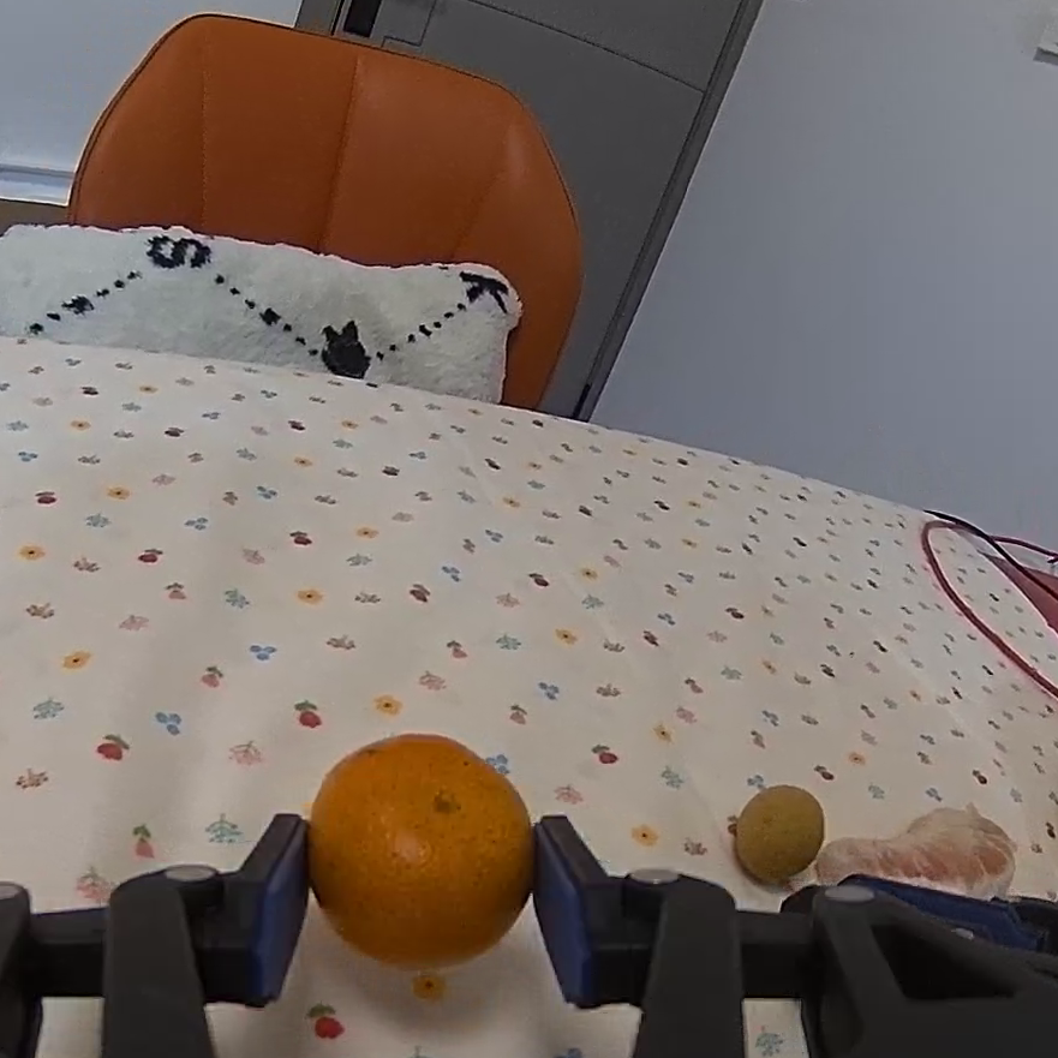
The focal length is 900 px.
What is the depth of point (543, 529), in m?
0.357
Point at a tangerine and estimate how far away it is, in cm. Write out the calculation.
Location: (420, 832)
Endpoints: (420, 734), (420, 968)
Apparent size = 968 − 734 = 234 px
True size ≈ 3.8 cm
Distance = focal length × true size ÷ apparent size = 900 × 3.8 ÷ 234 = 14.6 cm
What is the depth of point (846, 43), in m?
1.235
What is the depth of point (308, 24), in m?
1.359
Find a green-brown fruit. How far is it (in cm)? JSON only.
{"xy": [781, 828], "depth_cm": 22.5}
